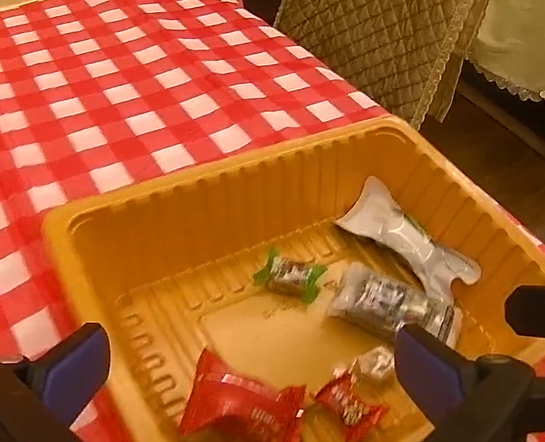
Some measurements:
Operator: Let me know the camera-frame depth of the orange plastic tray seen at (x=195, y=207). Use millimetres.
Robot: 340 mm
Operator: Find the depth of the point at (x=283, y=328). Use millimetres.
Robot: 341 mm
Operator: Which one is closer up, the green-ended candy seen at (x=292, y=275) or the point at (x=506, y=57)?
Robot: The green-ended candy seen at (x=292, y=275)
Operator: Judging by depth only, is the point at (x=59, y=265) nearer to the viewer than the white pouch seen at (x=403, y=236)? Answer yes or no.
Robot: Yes
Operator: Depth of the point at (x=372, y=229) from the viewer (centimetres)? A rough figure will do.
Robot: 39 cm
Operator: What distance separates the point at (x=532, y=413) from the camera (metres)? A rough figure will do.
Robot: 0.09 m
